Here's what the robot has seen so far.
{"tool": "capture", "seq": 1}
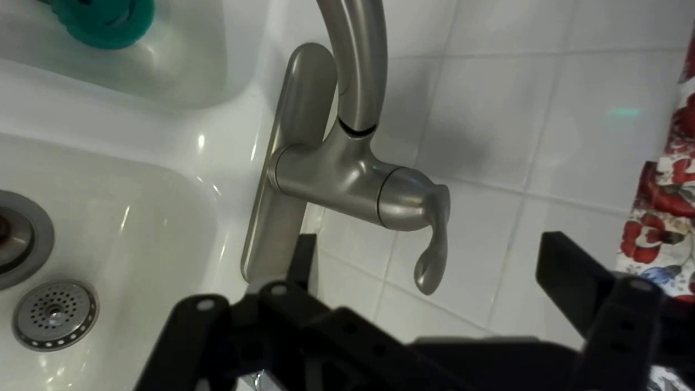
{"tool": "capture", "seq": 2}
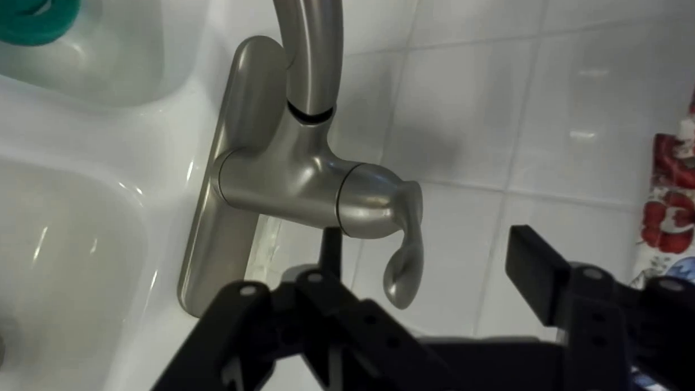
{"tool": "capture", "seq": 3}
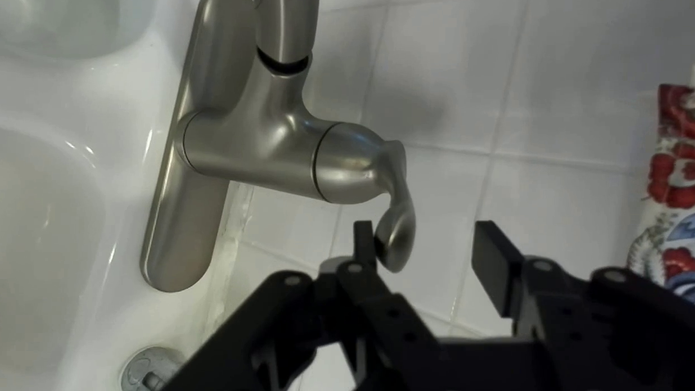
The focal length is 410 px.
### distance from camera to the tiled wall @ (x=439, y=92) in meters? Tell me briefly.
The camera is 0.293 meters from the tiled wall @ (x=439, y=92).

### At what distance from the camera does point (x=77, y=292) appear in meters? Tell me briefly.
Depth: 0.305 meters.

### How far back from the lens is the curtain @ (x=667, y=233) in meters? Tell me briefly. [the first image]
It's roughly 0.193 meters from the lens.

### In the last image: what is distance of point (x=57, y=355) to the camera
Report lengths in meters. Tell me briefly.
Roughly 0.301 meters.

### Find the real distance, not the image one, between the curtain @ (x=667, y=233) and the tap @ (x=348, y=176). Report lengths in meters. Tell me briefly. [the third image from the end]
~0.202 meters

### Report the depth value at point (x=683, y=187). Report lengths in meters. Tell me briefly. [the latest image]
Roughly 0.140 meters from the viewpoint.

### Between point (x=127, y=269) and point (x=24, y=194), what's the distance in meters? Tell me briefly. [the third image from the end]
Straight line: 0.136 meters.

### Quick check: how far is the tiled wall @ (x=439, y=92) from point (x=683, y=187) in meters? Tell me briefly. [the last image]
My estimate is 0.176 meters.

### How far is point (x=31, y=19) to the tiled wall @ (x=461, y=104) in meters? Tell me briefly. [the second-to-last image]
~0.396 meters

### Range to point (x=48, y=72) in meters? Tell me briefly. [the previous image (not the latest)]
That's 0.418 meters.

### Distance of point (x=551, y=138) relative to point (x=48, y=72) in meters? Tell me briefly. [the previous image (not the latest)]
Roughly 0.466 meters.

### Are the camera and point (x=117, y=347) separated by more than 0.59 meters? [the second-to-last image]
no

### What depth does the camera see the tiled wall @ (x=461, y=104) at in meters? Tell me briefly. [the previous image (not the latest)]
Close to 0.312 meters.

